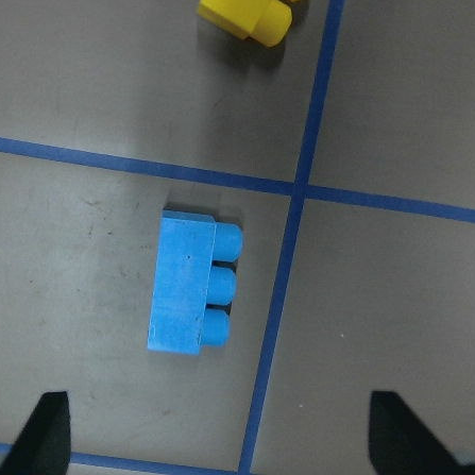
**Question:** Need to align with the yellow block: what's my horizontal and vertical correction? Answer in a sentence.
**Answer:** It needs 2.0 centimeters to the right and 17.5 centimeters up.

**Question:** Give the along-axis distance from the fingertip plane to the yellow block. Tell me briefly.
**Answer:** 16.3 centimeters or so.

